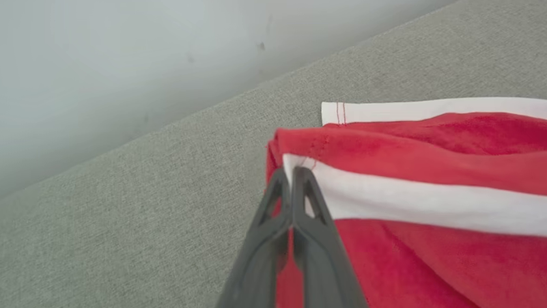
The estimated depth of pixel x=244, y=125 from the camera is 23.0 centimetres.
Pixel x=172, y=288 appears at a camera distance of 17.6 centimetres.
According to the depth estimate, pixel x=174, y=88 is 38.2 centimetres from the camera.
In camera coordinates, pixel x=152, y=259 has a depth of 18.7 centimetres.
